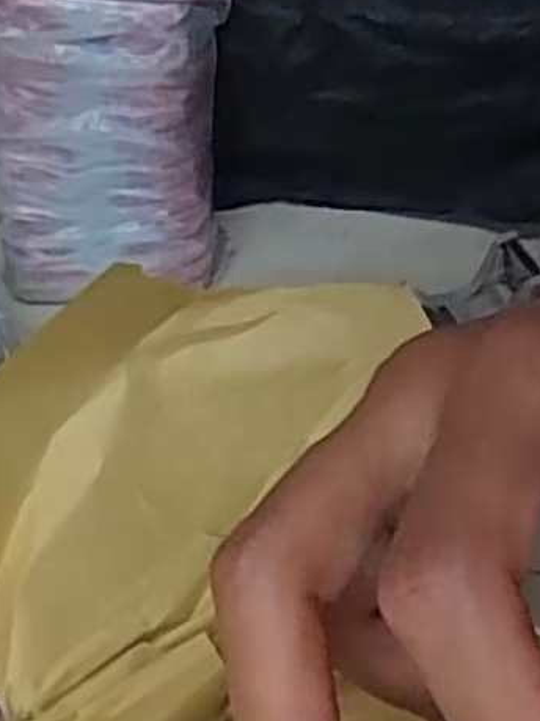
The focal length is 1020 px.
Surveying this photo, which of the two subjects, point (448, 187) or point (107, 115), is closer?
point (107, 115)

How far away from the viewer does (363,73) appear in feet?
2.128

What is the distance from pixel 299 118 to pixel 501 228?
0.165 meters

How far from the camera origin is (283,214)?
74.8cm

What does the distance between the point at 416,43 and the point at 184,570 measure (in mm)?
361

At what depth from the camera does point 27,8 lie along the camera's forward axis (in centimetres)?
57.2

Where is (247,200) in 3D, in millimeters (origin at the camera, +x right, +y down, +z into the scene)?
(-16, -118, 750)

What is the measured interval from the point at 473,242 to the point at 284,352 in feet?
0.985

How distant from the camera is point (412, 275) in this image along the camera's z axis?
72.5 centimetres

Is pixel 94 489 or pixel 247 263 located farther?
pixel 247 263

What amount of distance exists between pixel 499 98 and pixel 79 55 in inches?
10.22

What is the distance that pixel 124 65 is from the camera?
0.589 m

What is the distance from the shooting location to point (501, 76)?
2.066 ft

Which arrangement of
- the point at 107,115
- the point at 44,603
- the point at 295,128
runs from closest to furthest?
1. the point at 44,603
2. the point at 107,115
3. the point at 295,128

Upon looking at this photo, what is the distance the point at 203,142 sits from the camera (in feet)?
2.093

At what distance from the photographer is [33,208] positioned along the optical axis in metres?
0.656

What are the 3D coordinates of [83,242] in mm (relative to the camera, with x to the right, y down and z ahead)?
(-119, -76, 667)

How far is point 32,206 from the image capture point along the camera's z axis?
655mm

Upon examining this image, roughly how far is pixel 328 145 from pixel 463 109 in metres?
0.099

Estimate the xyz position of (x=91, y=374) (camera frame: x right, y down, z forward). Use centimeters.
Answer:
(-7.7, 0.6, 44.9)

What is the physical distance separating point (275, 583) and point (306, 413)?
34.0cm

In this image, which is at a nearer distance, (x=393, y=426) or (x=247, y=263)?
(x=393, y=426)

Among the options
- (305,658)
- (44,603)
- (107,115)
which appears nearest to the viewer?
(305,658)
